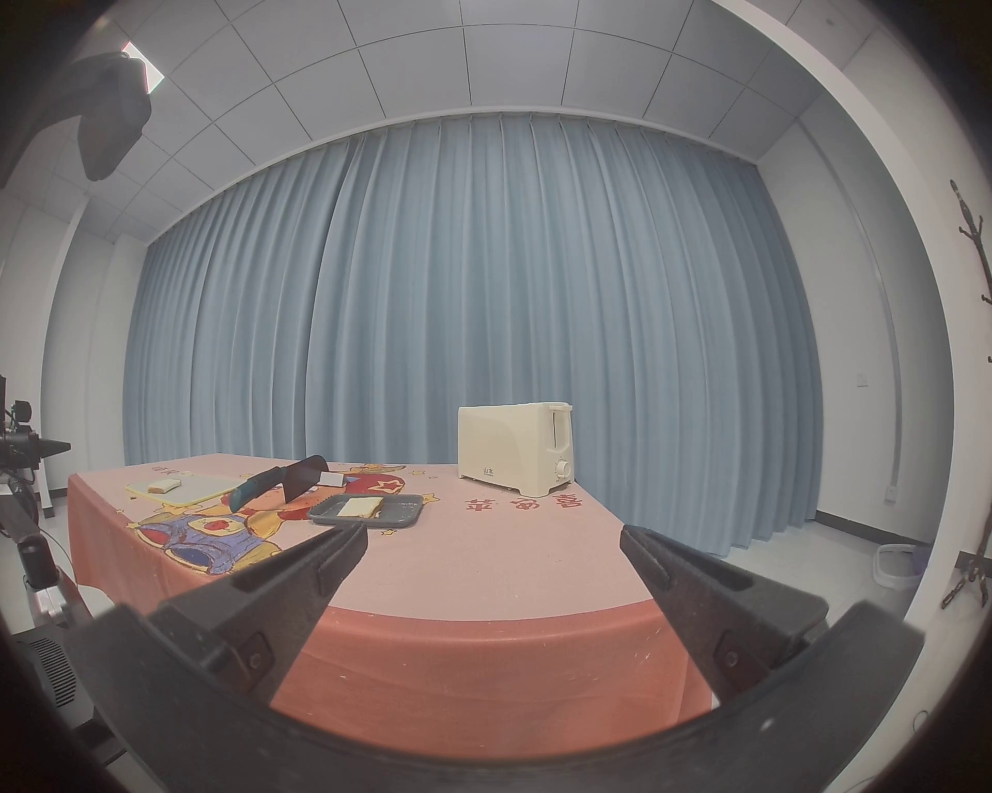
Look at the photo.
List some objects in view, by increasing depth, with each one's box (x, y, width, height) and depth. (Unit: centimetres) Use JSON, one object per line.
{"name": "bread slice", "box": [336, 497, 47, 21], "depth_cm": 35.2}
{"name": "dark gray tray", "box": [308, 493, 116, 36], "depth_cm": 36.9}
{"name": "cream toaster", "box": [457, 402, 117, 96], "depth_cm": 45.3}
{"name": "blue curtain", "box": [125, 114, 697, 440], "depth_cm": 128.2}

